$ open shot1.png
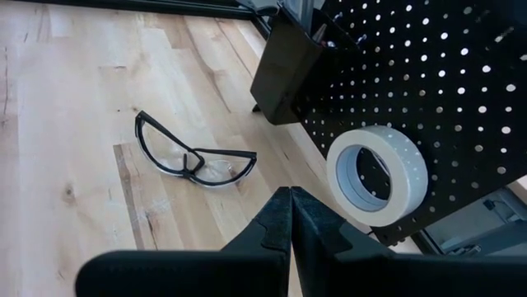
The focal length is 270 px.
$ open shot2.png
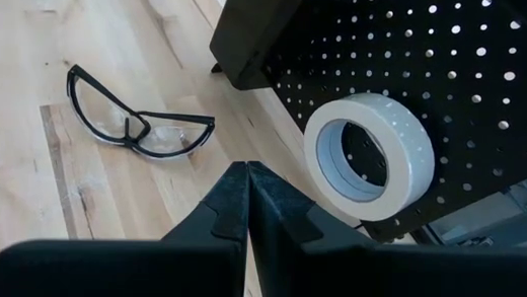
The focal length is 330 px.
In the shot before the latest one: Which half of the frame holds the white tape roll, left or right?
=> Right.
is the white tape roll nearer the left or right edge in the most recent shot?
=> Right.
